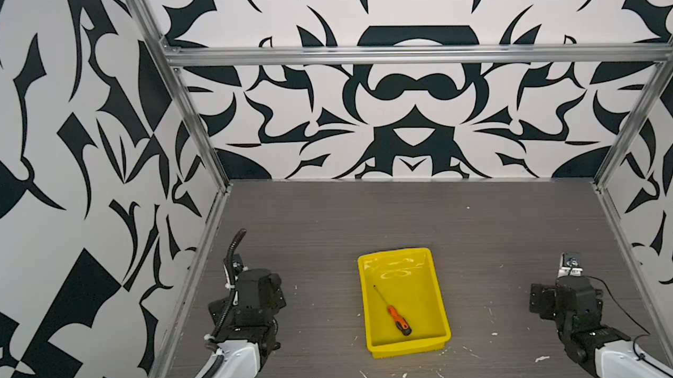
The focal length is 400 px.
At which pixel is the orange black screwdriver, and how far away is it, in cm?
(400, 325), 91.3 cm
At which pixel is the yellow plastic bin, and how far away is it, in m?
(405, 312), 0.946 m
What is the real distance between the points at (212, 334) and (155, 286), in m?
0.402
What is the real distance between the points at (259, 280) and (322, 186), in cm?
59.2
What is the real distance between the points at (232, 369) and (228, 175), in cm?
86.5
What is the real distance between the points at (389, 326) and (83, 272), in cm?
60.1
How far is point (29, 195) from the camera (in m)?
0.616
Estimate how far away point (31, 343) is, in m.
0.618
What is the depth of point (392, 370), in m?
0.873
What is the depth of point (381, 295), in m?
0.981
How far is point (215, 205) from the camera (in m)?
1.257
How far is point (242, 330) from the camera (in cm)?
64.4
